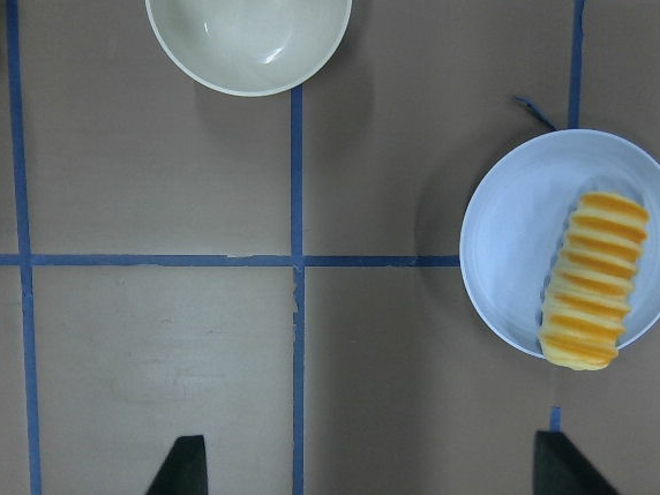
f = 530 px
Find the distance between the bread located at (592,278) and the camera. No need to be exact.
Maybe 44 cm.

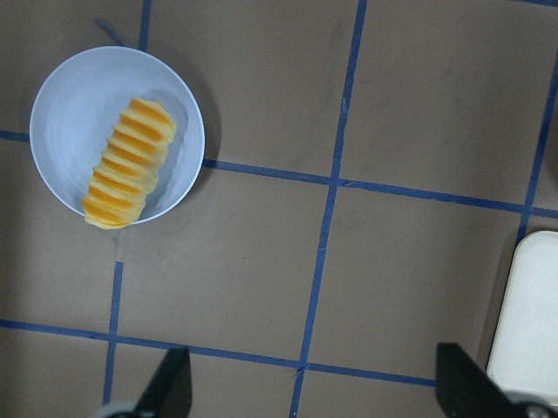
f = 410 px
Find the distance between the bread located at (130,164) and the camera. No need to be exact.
Maybe 44 cm.

